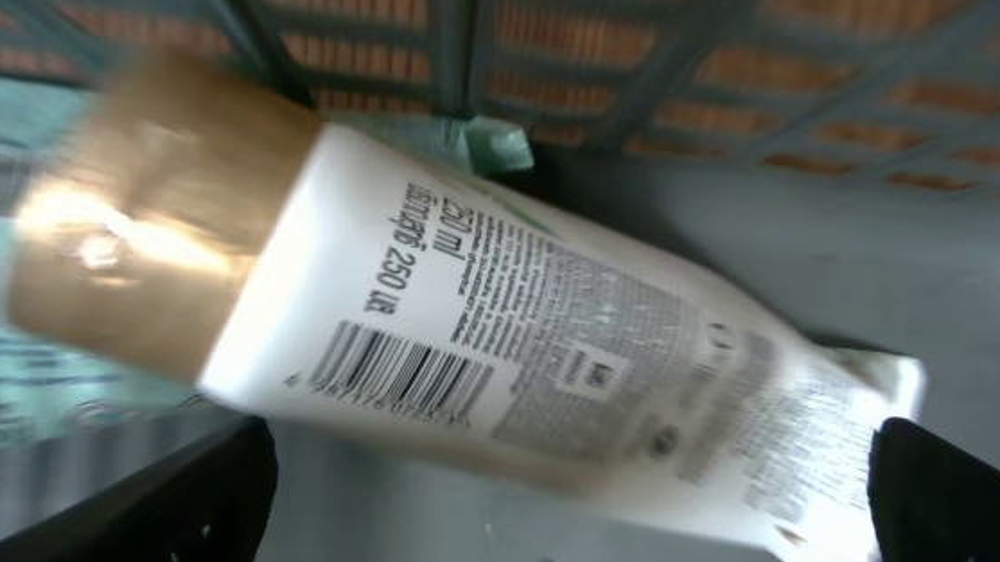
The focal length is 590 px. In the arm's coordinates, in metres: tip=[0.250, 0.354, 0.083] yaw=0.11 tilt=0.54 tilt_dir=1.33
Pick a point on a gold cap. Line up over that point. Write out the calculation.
Gold cap: at (151, 205)
Spot straight below the gripper: (552, 439)
Gap right in the image ≈ -0.056 m
Gap up in the image ≈ 0.037 m
Image right, in the arm's axes = (cos(yaw), sin(yaw)) = (cos(0.11), sin(0.11)) = (0.994, 0.110)
Image up, in the arm's axes = (-sin(yaw), cos(yaw)) = (-0.110, 0.994)
Move = gap right × image right + gap up × image up = -0.056 × (0.994, 0.110) + 0.037 × (-0.110, 0.994) = (-0.060, 0.031) m
Target = tip + move = (0.250, 0.354) + (-0.060, 0.031) = (0.190, 0.385) m
Length of the move = √((-0.060)² + 0.031²) = 0.068 m
Already lined up (within 0.02 m)? 0.068 ≥ 0.02, so no
